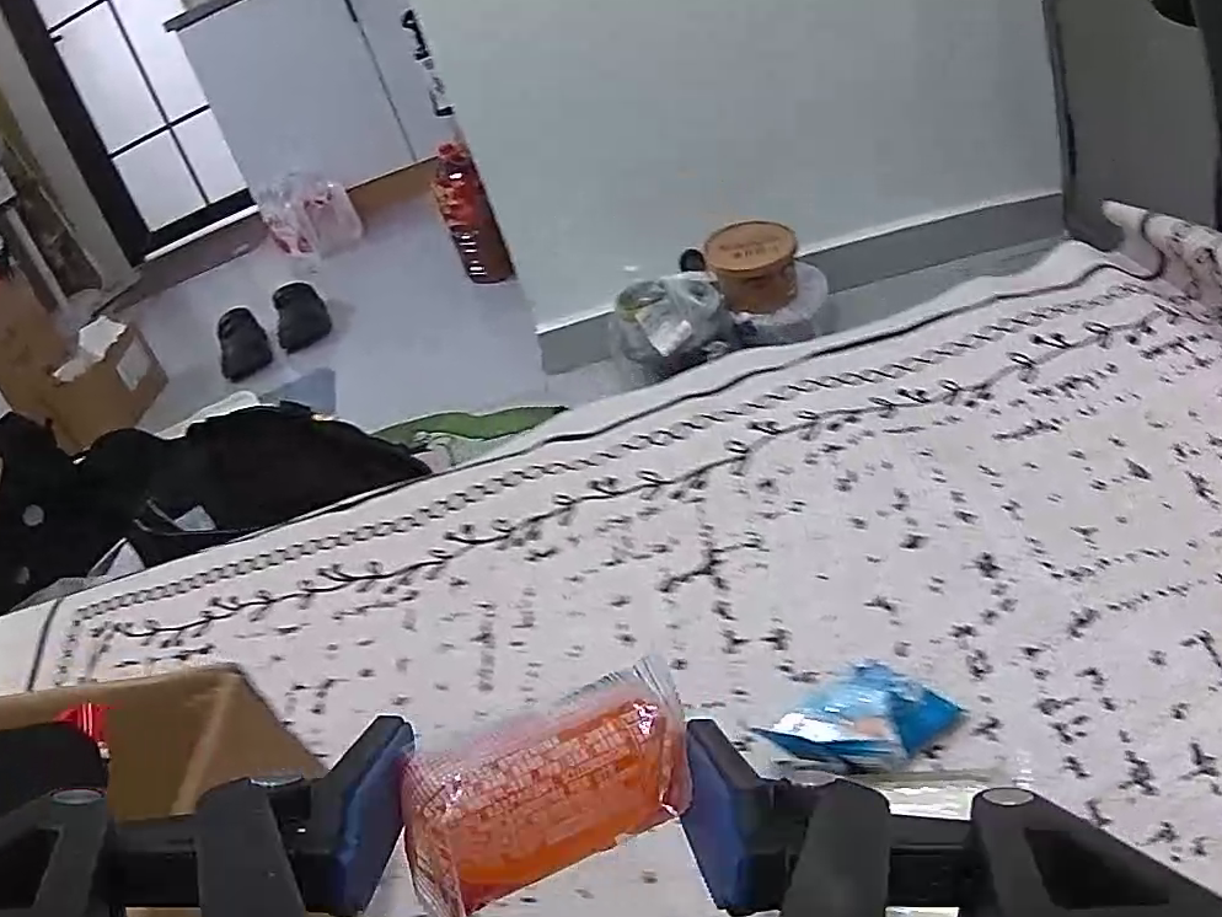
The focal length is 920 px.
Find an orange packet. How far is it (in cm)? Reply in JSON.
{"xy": [546, 793], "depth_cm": 11.8}
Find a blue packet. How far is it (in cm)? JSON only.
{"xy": [859, 716], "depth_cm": 26.1}
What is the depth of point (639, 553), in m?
0.40
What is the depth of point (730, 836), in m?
0.10
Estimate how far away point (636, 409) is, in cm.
48.4
